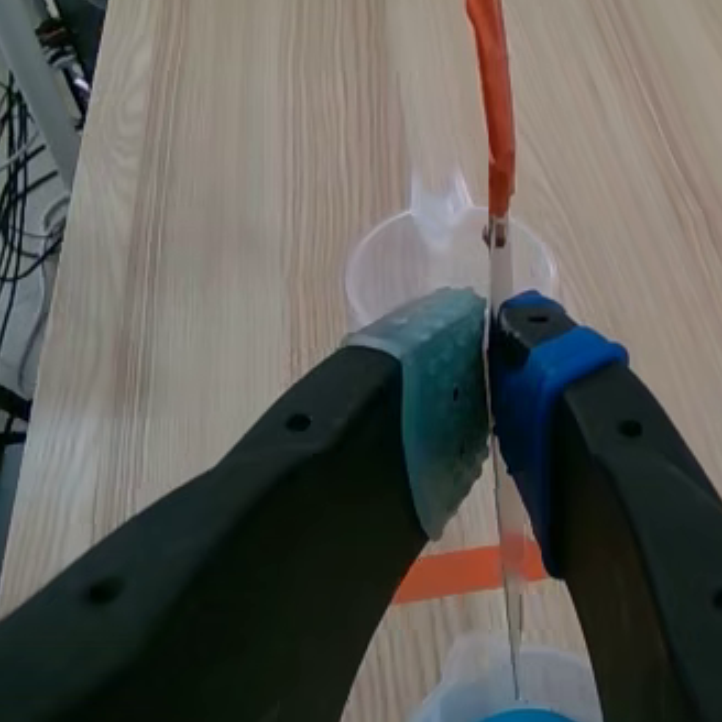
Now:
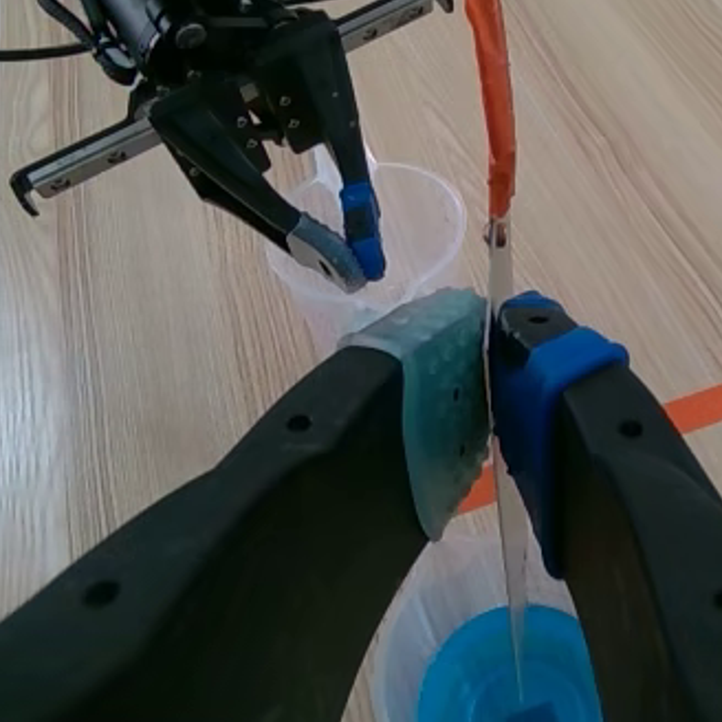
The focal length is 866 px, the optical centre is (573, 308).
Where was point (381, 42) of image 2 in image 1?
hidden
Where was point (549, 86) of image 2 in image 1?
[651, 142]
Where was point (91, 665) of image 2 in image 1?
on the gripper
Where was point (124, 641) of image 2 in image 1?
on the gripper
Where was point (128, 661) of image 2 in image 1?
on the gripper
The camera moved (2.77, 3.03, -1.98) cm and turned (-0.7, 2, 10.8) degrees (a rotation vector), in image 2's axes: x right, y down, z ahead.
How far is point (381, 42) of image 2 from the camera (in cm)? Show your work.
In image 1: hidden, so can't triangulate
Depth ≈ 65.9 cm
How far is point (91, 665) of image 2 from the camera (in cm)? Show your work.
In image 1: it moves with the camera, so can't triangulate
Depth ≈ 5.8 cm
